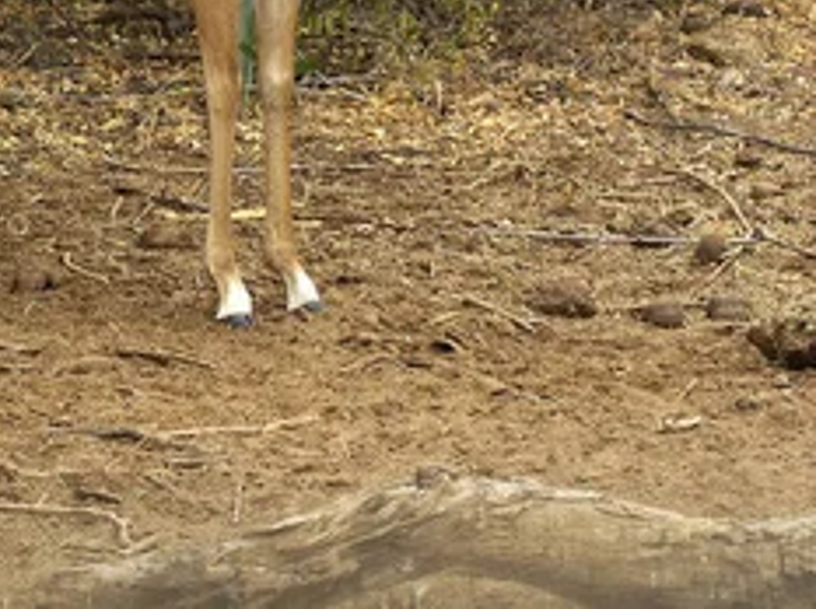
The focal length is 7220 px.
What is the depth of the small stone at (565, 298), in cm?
1481.2
